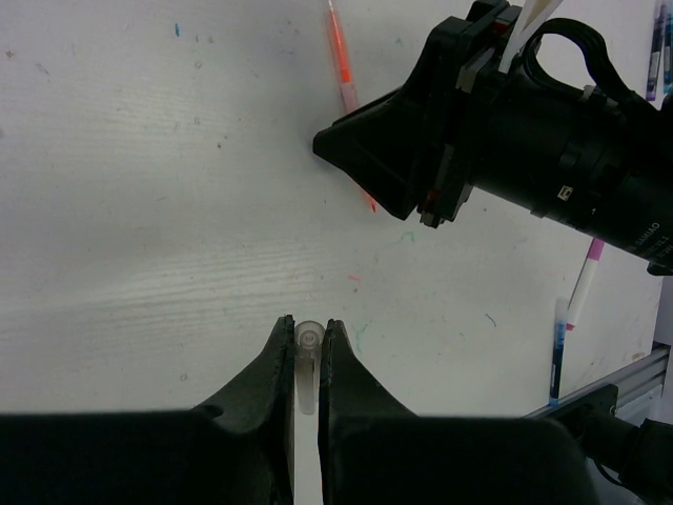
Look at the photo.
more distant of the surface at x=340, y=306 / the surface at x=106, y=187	The surface at x=340, y=306.
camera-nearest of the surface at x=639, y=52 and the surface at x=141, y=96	The surface at x=141, y=96.
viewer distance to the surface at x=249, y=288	268 mm.
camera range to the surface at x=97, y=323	222 mm.
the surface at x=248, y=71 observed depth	245 mm.
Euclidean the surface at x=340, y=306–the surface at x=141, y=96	188 mm.
